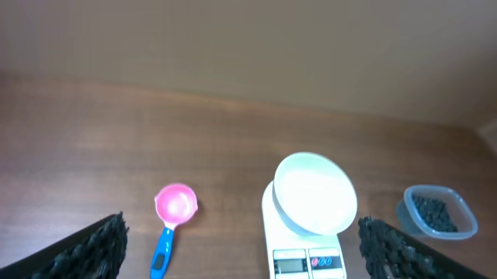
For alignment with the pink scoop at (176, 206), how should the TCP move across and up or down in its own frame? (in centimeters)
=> It's 14.3 cm left and 26.5 cm down in the gripper's frame.
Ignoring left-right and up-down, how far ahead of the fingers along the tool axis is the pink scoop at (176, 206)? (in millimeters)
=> Something like 318 mm.
